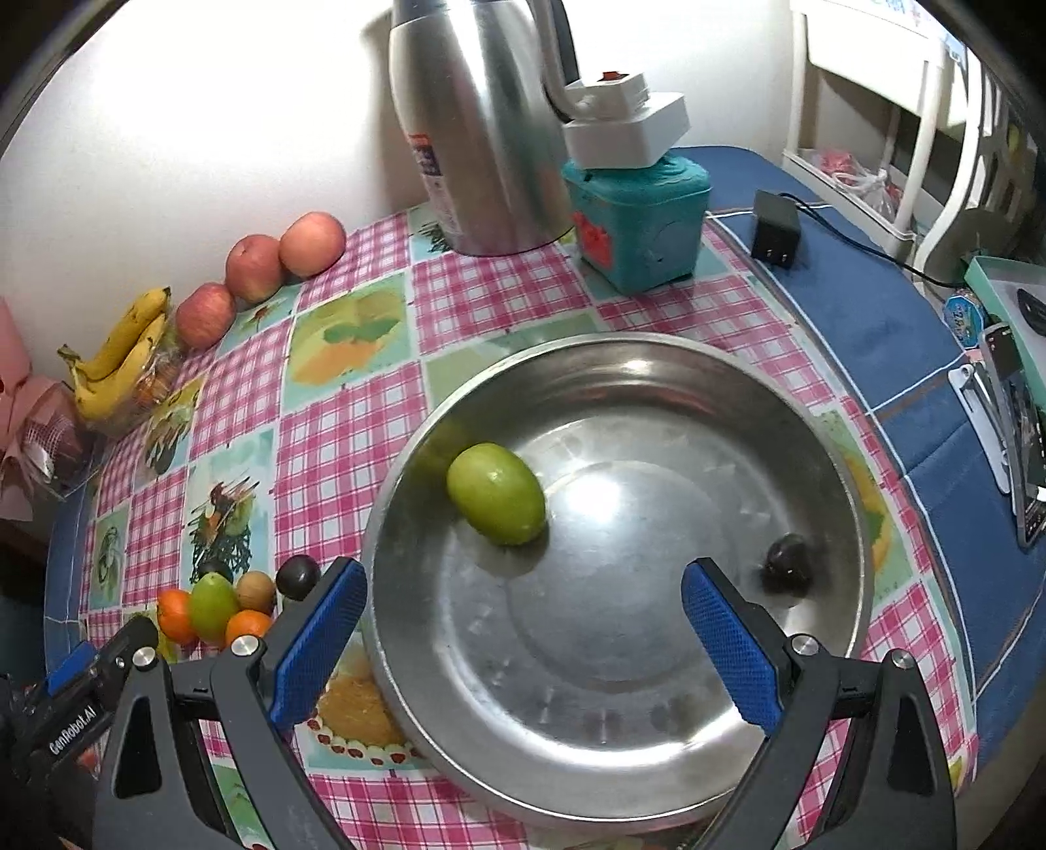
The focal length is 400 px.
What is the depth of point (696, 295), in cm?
25.2
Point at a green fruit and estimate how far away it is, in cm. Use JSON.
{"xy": [495, 491], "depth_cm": 17.4}
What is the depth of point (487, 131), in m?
0.214
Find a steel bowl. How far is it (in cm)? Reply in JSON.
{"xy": [550, 674], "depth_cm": 16.5}
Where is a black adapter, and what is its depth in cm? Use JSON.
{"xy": [775, 243], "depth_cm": 23.7}
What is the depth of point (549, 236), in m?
0.301
